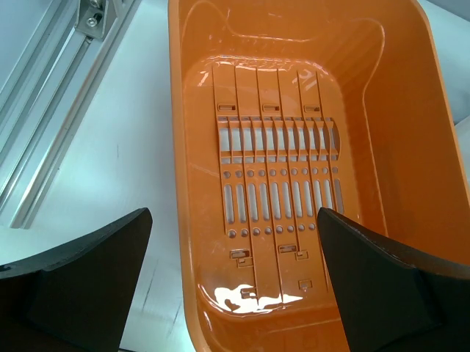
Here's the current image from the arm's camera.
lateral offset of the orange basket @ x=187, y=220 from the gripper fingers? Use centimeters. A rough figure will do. Left by 3 cm.
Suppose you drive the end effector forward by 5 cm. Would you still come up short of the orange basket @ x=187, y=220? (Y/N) N.
